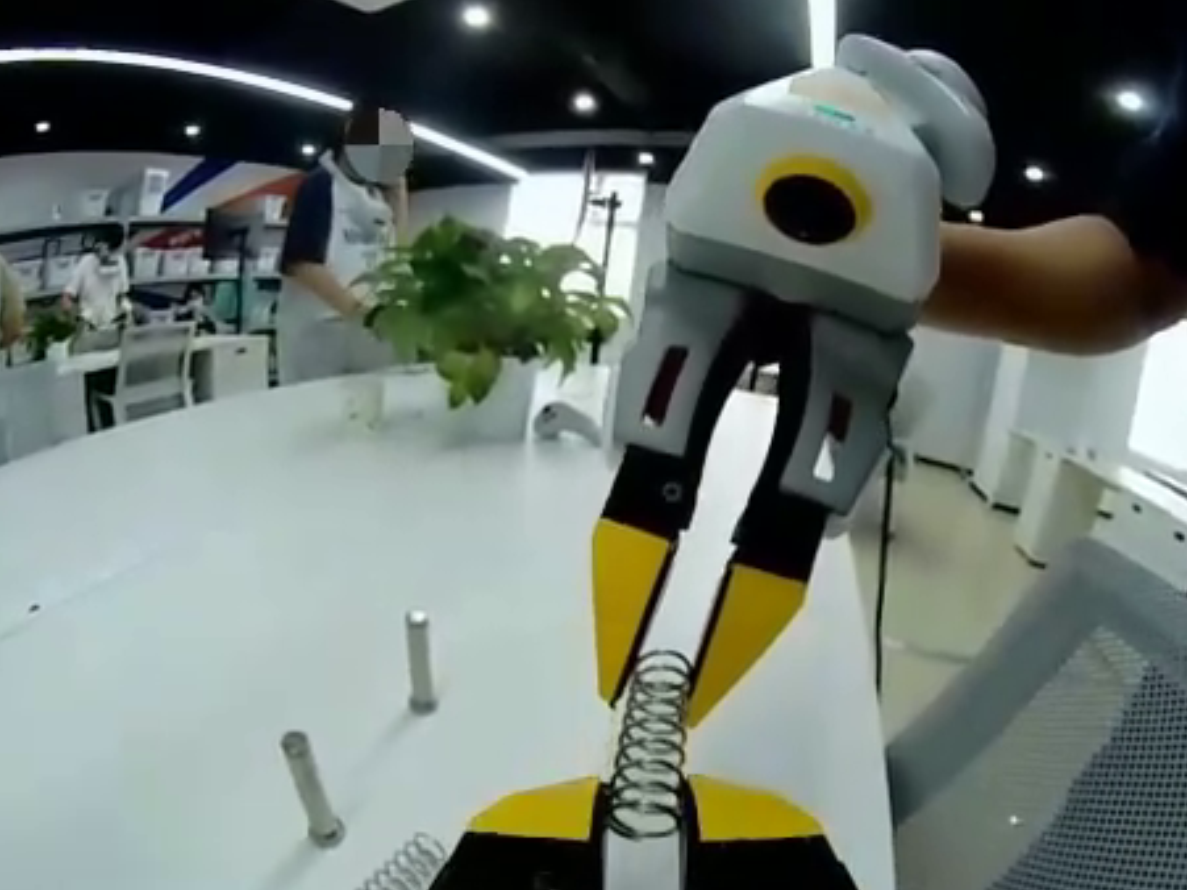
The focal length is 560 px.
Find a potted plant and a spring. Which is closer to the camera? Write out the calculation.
Potted plant: pixel (475, 304), depth: about 70.5 cm
Spring: pixel (646, 791), depth: about 10.2 cm
Comparison: 10.2 < 70.5
Closer to the camera: spring
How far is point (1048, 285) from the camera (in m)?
0.223
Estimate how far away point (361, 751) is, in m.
0.225
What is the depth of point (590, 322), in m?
0.857
